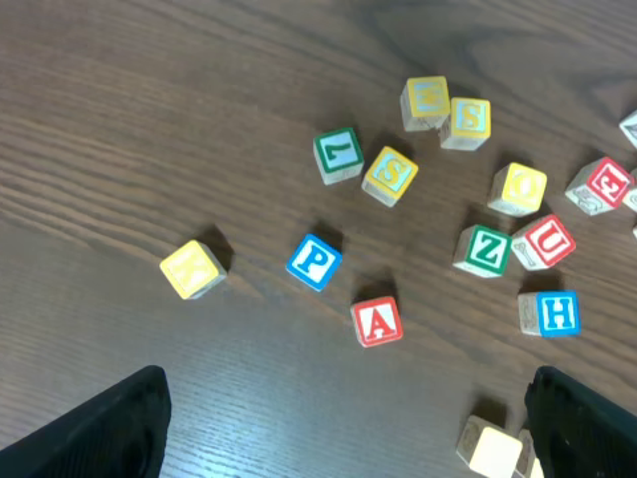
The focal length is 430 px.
Would a rightward motion of the gripper carry it away from the yellow-topped cube located at (x=426, y=108)?
[1] Yes
[2] No
2
If the yellow-topped cube located at (x=426, y=108) marks the destination, how far should the yellow cube located at (x=390, y=174) travel left/right, up/down and forward/back as the camera sees it?
[1] left 1.1 in, then up 2.0 in, then forward 0.3 in
[2] right 1.1 in, then down 2.0 in, then forward 0.3 in
[3] right 1.1 in, then up 2.0 in, then forward 0.3 in
[4] left 1.1 in, then down 2.0 in, then forward 0.3 in
3
